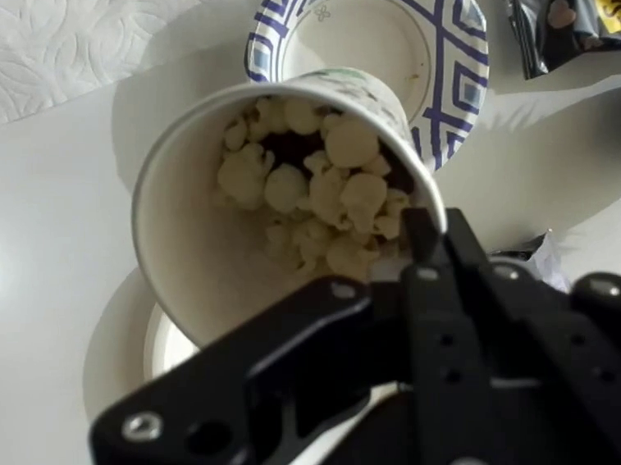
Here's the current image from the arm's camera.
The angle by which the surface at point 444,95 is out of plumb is 26 degrees.
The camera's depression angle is 66 degrees.
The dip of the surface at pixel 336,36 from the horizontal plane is 3 degrees.
